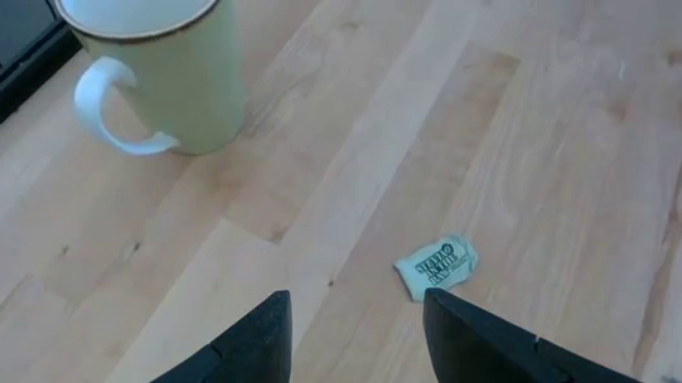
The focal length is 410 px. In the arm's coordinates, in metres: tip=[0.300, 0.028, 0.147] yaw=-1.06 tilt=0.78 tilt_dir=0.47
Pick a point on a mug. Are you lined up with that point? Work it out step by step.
Mug: pixel (164, 45)
Where the gripper would land, going straight down: (324, 370)
Offset right in the image ~ -0.090 m
Offset up in the image ~ 0.154 m
Image right, in the arm's axes = (cos(yaw), sin(yaw)) = (cos(-1.06), sin(-1.06)) = (0.489, -0.872)
Image up, in the arm's axes = (-sin(yaw), cos(yaw)) = (0.872, 0.489)
Move = offset right * image right + offset up * image up = -0.090 * (0.489, -0.872) + 0.154 * (0.872, 0.489) = (0.090, 0.154) m
Target = tip + move = (0.300, 0.028) + (0.090, 0.154) = (0.390, 0.182) m
Length of the move = sqrt(0.090**2 + 0.154**2) = 0.178 m
Lined up (within 0.02 m)? 0.178 >= 0.02, so no
